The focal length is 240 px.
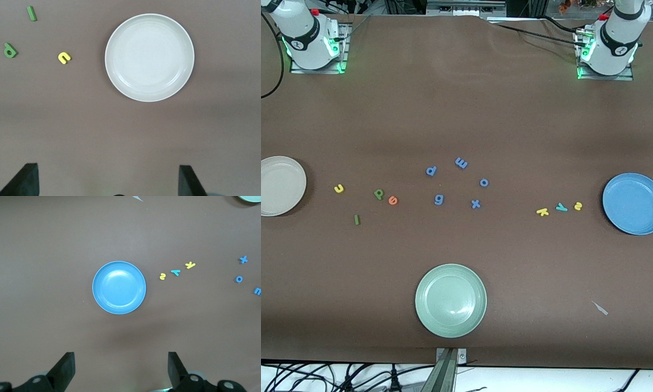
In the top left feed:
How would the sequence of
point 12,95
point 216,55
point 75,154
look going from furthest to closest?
point 75,154
point 12,95
point 216,55

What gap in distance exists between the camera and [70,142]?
62.4 centimetres

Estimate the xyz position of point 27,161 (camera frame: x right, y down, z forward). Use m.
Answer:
(-0.278, 0.171, 0.645)

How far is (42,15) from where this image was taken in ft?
1.689

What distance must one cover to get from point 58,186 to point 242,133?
0.512m

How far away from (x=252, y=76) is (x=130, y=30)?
0.308m

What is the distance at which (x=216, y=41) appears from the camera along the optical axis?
534 mm

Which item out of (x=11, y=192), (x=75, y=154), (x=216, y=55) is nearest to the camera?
(x=11, y=192)

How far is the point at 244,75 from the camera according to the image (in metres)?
0.560

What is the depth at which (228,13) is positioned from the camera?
51.2cm

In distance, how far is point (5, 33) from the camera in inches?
20.80

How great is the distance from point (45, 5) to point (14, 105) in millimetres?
256

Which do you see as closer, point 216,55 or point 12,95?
point 216,55

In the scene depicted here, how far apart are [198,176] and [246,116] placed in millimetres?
204

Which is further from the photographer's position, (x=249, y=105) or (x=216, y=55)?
(x=249, y=105)

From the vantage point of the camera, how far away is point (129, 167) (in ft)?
2.129

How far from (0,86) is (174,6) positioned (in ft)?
1.480

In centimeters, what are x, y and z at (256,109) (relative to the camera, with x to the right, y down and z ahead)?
(30.9, 2.7, 58.9)

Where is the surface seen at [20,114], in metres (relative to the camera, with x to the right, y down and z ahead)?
(-0.277, 0.041, 0.598)

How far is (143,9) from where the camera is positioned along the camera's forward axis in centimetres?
51.1

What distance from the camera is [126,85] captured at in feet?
1.834

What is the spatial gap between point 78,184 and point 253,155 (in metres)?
0.476

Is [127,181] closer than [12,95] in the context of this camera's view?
No
